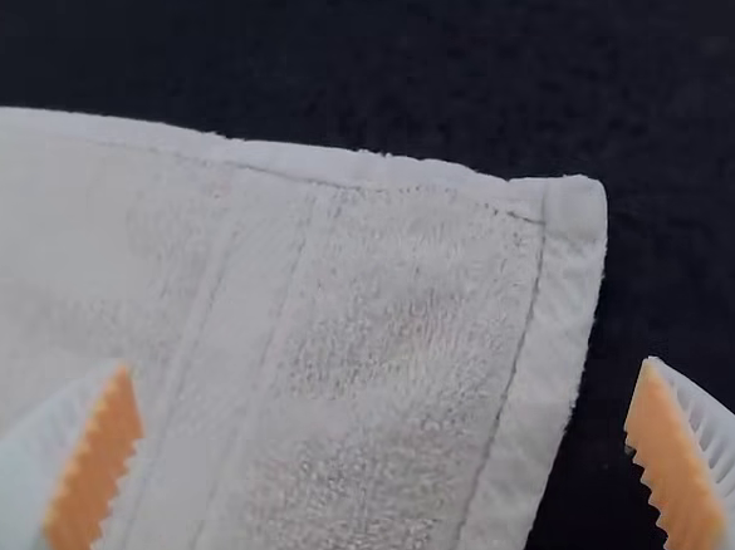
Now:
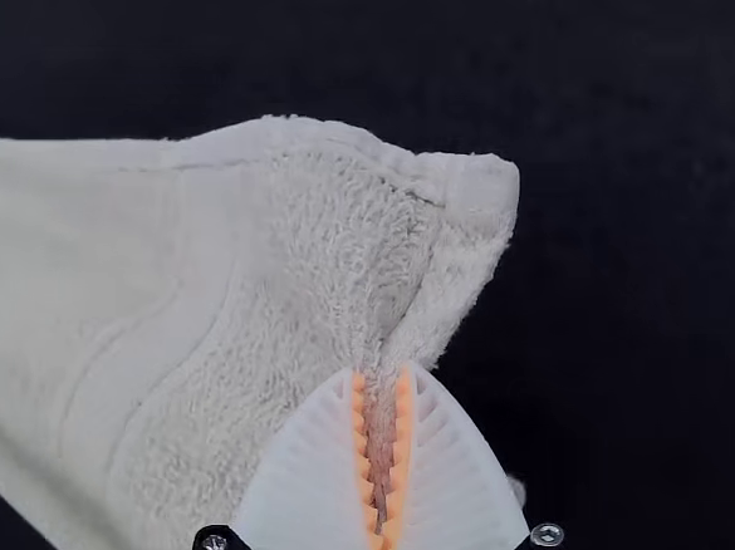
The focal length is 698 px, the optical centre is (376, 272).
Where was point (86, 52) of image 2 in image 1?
out of view
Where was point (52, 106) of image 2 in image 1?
out of view
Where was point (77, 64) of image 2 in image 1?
out of view
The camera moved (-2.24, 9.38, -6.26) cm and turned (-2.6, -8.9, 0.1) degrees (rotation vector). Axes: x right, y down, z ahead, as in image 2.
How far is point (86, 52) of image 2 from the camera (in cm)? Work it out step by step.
In image 1: out of view, so can't triangulate
Estimated depth ≈ 30.8 cm
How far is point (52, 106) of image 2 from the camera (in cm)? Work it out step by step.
In image 1: out of view, so can't triangulate
Estimated depth ≈ 30.5 cm
